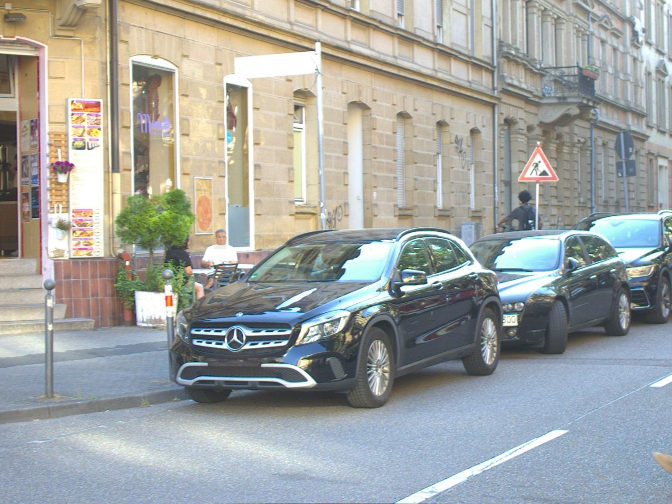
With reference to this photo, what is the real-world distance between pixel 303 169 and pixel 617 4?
98.9 feet

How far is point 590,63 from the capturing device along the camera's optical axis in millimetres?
48049

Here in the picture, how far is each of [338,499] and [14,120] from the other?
16884 millimetres

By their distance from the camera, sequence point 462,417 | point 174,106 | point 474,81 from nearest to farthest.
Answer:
point 462,417 < point 174,106 < point 474,81

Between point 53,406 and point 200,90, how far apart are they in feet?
33.5

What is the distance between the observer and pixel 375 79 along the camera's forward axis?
28990 mm

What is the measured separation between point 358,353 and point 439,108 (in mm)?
21659

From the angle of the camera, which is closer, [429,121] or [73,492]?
[73,492]

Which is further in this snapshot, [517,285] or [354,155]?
[354,155]

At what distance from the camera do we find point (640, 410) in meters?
11.8

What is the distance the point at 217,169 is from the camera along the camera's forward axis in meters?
22.4

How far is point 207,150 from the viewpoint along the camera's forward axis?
867 inches

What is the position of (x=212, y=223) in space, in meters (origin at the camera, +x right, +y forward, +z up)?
(-1.91, 22.15, 0.43)

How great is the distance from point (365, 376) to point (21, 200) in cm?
1246

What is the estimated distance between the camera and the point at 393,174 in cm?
3003

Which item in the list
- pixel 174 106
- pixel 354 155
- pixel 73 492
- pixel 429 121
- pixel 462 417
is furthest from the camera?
pixel 429 121

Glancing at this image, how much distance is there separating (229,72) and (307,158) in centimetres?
388

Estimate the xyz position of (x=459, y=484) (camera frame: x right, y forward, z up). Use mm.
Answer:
(717, 8358, -1343)

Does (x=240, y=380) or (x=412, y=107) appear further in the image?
(x=412, y=107)

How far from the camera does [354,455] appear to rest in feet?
31.5

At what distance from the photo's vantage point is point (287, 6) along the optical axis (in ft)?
81.9

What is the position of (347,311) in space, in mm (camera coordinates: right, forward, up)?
(91, 11718, -476)

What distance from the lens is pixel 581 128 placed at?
4686 centimetres
